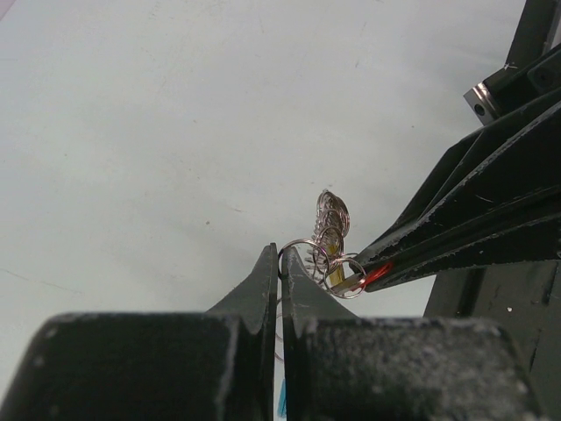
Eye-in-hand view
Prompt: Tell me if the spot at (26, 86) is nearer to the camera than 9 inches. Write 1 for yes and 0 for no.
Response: 0

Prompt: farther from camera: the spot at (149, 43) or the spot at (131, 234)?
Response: The spot at (149, 43).

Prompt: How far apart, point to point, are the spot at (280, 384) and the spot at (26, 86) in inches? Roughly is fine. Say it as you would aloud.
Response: Twenty-three inches.

